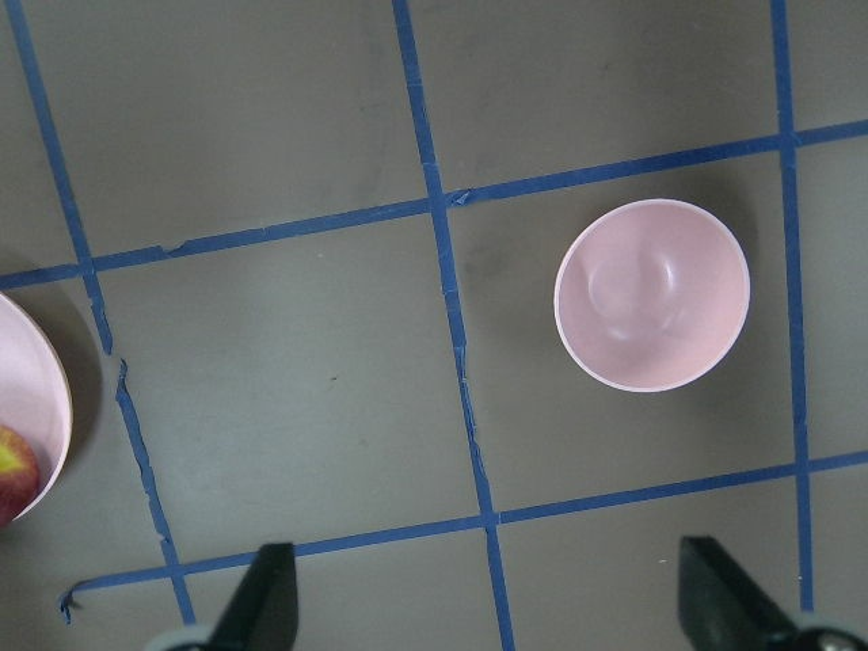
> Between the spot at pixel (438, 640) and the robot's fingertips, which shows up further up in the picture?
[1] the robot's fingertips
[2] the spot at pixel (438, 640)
1
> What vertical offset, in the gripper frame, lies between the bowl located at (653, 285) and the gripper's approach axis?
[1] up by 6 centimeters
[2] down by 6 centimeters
1
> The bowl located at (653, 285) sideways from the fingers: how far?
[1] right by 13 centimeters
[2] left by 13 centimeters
1
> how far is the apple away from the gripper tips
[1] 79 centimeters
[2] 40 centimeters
2
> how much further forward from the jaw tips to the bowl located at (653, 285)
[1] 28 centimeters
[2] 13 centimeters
1
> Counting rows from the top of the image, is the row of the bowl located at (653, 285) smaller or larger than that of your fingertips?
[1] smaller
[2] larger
1
